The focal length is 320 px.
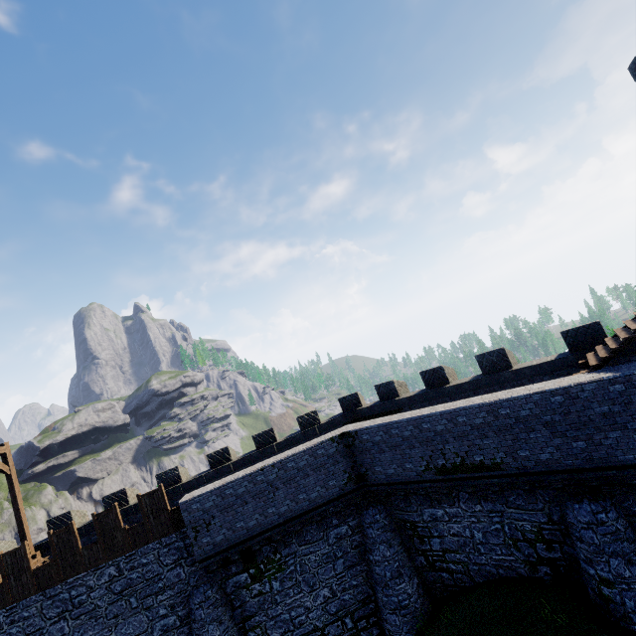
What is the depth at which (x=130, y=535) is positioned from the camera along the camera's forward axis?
14.4 metres

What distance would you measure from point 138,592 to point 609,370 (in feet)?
66.9

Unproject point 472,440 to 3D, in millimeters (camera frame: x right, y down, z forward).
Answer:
(5797, 4604, 11930)

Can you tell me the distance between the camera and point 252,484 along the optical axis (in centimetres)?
1477

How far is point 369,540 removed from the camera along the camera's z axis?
1455 cm

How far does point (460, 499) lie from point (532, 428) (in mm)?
4503

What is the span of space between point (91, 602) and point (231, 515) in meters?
6.84

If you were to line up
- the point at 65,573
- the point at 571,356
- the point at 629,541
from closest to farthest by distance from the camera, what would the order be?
the point at 629,541
the point at 571,356
the point at 65,573

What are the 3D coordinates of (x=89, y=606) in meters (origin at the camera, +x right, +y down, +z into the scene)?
(-9.91, 12.54, 13.81)

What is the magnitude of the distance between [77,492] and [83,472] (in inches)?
177

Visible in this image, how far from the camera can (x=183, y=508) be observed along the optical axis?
1437 centimetres

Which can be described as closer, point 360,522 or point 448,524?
point 448,524

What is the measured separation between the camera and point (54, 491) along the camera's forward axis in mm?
74938

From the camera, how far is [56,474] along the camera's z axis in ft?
258

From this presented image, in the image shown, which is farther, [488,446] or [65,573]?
[65,573]

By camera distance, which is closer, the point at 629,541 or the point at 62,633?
the point at 629,541

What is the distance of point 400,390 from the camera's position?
60.8 ft

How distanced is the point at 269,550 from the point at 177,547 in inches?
165

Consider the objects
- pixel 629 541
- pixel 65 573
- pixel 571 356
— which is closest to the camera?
pixel 629 541

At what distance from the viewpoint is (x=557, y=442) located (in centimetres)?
1035

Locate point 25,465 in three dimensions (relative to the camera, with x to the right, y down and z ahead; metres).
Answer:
(-70.58, 35.59, 76.69)

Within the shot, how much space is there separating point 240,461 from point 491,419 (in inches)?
543

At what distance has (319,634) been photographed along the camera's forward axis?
47.1 feet
